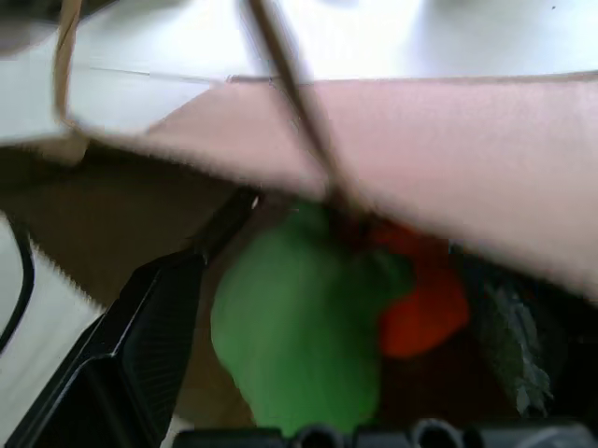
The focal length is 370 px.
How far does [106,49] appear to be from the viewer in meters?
0.45

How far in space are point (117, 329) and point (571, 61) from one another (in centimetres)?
30.6

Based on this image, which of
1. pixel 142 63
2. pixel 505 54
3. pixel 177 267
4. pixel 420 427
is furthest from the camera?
pixel 142 63

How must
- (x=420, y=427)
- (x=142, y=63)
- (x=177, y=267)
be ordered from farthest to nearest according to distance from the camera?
(x=142, y=63) → (x=177, y=267) → (x=420, y=427)

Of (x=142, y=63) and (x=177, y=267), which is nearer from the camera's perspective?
(x=177, y=267)

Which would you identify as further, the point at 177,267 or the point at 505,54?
the point at 505,54

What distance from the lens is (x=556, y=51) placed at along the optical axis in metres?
0.25

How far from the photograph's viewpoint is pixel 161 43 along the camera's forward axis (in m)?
0.42

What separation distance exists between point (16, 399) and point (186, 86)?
11.05 inches

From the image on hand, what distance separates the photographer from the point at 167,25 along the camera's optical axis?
1.442 ft

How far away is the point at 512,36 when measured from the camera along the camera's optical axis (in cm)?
26.7

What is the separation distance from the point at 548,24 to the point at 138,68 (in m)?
0.38

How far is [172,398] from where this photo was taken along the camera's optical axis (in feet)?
0.24

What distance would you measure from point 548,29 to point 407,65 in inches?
3.88

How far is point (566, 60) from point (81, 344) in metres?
0.31

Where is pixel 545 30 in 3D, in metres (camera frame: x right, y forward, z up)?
(0.180, 0.261, 0.140)

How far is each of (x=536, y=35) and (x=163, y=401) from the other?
12.79 inches

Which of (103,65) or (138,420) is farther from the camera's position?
(103,65)

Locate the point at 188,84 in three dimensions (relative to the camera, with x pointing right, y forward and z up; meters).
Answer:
(-0.103, 0.355, 0.136)

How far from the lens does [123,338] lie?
0.06m

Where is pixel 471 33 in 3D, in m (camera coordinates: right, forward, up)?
(0.137, 0.281, 0.148)

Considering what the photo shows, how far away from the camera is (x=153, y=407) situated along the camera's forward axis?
2.61 inches

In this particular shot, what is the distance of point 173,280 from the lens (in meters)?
0.08
